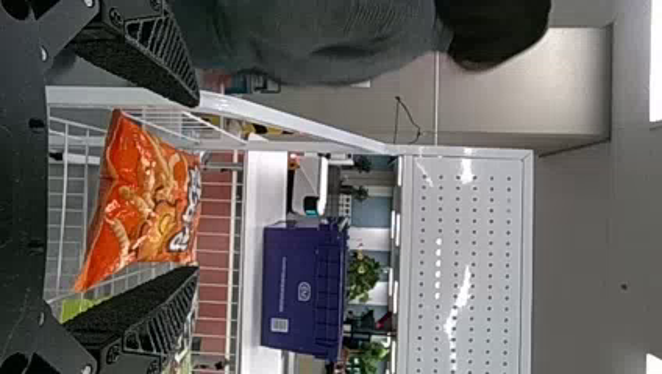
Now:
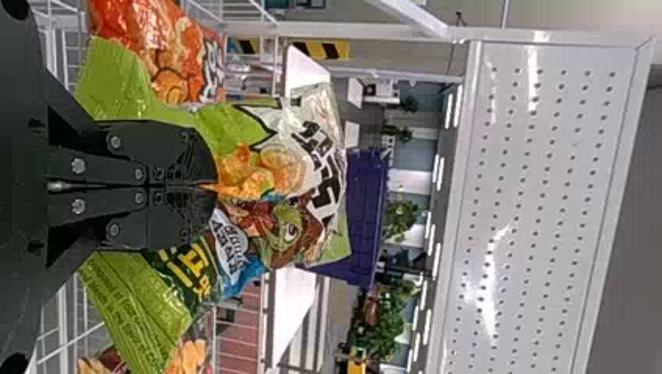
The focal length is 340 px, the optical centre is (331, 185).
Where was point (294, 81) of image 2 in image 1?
[255, 163]
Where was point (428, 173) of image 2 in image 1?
[386, 229]
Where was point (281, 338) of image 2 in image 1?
out of view
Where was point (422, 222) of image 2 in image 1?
[384, 279]
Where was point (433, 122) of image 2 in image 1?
[387, 180]
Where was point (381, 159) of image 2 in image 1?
[340, 231]
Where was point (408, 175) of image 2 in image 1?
[367, 232]
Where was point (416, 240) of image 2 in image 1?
[380, 298]
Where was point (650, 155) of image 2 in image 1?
[571, 207]
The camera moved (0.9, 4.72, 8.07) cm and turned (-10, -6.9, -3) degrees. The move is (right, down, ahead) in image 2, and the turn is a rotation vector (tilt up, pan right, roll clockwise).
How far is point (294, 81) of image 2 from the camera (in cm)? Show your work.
Match in image 1: (255, 163)
Lens distortion: small
Without the rotation = (255, 163) rotated by (10, 6.9, 3) degrees = (298, 100)
Parallax in y = 100 - 81 = 19 px
Pixels from centre = 100 - 185 = -85 px
Depth = (focal length · move down - pixels from centre · move ahead) / parallax = (340 · 4.72 - (-85) · 8.07) / 19 = (1604.8 - (-685.95)) / 19 = 2290.75 / 19 = 120.6 cm
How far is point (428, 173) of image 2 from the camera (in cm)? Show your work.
Match in image 1: (386, 229)
Lens distortion: small
Without the rotation = (386, 229) rotated by (10, 6.9, 3) degrees = (428, 174)
Parallax in y = 174 - 173 = 1 px, too small to triangulate
Estimated depth ≈ 940.4 cm
